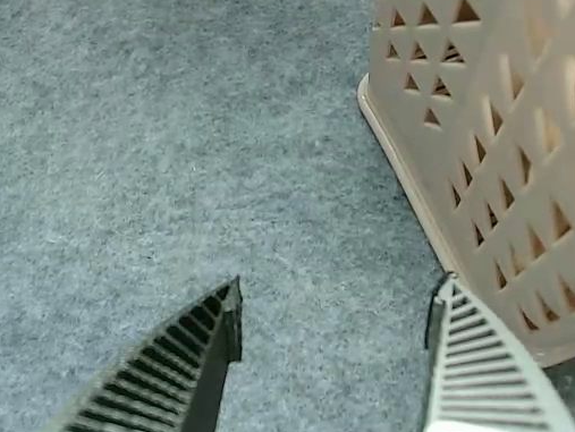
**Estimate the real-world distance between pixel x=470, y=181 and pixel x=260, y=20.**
15.2 cm

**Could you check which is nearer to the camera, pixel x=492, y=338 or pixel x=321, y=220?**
pixel x=492, y=338

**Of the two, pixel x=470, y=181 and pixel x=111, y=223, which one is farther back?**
pixel x=111, y=223

